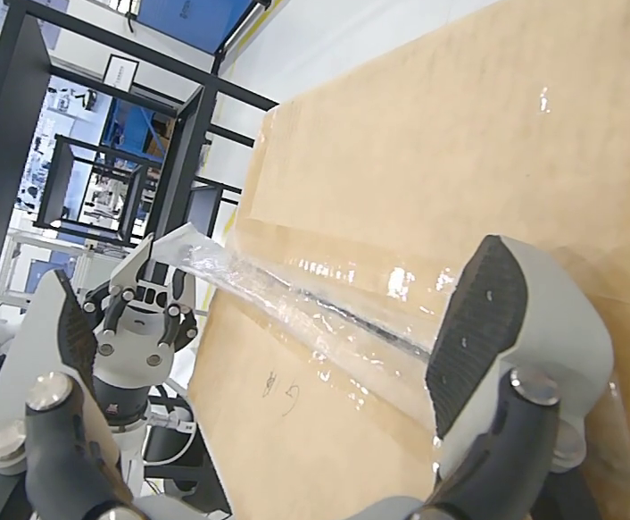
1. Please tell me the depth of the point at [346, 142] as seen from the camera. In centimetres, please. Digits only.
21.8
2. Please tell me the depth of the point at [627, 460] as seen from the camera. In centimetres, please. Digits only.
9.1
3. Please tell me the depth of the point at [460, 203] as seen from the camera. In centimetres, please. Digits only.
14.9
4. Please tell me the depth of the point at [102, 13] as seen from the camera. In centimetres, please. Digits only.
314.0
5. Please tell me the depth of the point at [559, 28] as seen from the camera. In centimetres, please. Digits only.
12.9
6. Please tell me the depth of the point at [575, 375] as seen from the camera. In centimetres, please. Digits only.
8.0
